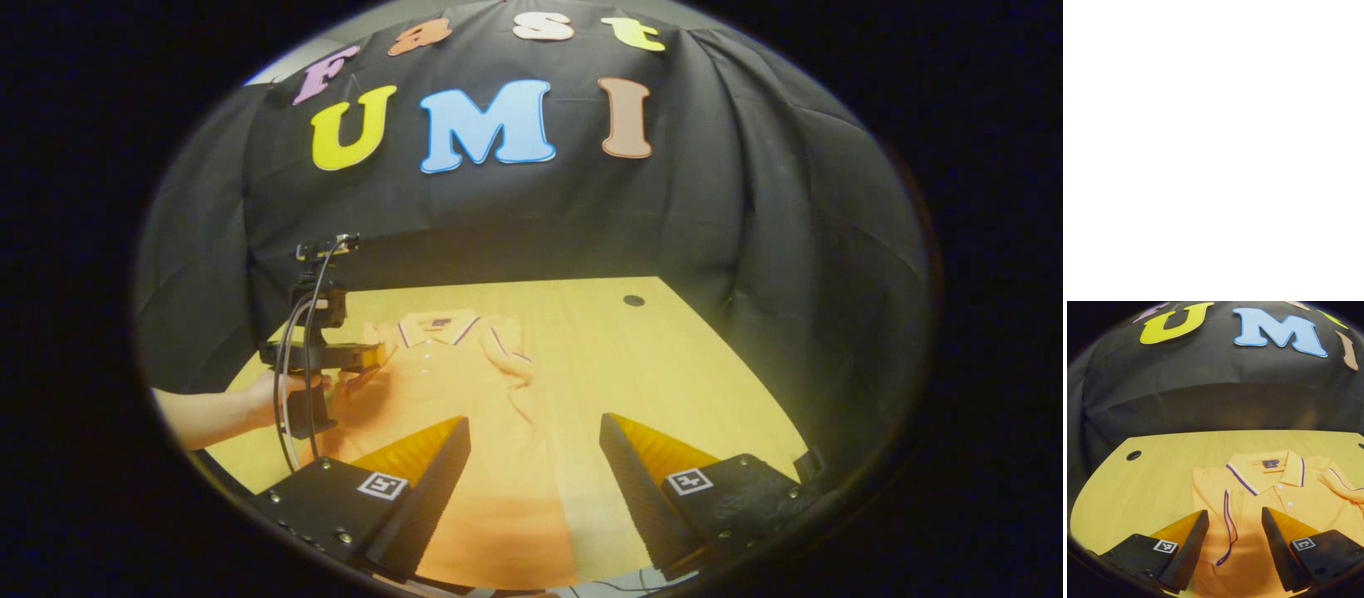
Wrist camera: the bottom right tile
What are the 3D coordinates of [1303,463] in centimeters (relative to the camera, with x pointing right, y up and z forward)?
(18.4, -3.5, 23.2)

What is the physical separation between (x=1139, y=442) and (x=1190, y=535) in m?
0.45

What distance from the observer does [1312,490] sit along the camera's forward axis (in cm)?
17.7

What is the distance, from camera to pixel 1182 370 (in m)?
0.37

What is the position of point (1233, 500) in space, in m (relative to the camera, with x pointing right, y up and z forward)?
(0.026, -0.090, 0.189)

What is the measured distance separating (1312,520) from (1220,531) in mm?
139

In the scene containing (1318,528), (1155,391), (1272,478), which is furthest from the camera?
(1155,391)

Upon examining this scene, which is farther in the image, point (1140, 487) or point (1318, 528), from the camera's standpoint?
point (1140, 487)

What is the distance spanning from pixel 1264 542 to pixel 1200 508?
0.11m

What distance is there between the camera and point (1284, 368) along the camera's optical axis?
0.33 metres

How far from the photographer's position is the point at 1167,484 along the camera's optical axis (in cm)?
25.0

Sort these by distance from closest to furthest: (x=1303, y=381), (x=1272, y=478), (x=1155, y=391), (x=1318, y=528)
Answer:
(x=1318, y=528)
(x=1272, y=478)
(x=1303, y=381)
(x=1155, y=391)

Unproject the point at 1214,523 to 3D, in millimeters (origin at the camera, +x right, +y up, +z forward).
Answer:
(-6, -116, 157)

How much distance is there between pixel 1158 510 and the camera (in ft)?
0.64

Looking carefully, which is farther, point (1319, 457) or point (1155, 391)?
point (1155, 391)

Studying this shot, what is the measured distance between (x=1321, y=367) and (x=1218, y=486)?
549 mm

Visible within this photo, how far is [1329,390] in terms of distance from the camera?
31.3 centimetres

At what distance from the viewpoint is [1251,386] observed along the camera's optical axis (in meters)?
0.38

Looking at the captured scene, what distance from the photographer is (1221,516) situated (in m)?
0.17

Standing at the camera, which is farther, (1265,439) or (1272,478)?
(1265,439)

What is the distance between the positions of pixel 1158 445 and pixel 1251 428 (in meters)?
0.34

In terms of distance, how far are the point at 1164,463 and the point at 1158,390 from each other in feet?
1.04

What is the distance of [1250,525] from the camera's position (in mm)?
152
